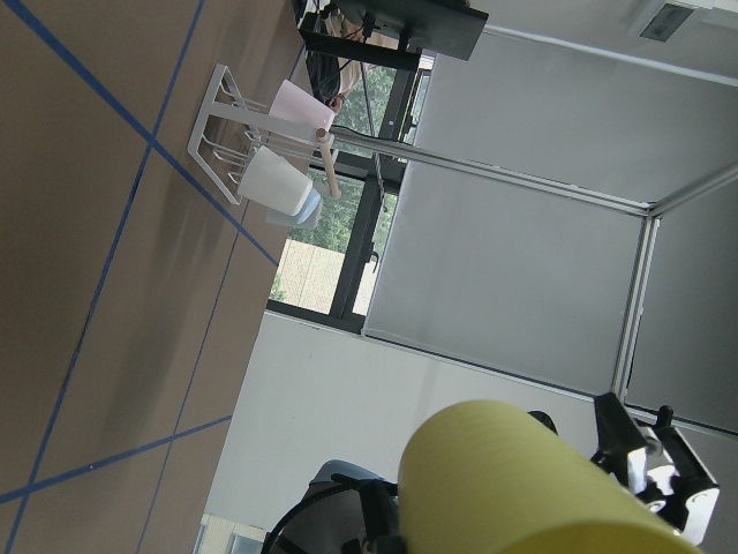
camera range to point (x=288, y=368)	2424 millimetres
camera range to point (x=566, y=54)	2839 millimetres
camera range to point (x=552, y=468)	167 millimetres
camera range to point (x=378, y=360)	2440 millimetres
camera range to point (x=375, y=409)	2410 millimetres
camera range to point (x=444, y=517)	161 millimetres
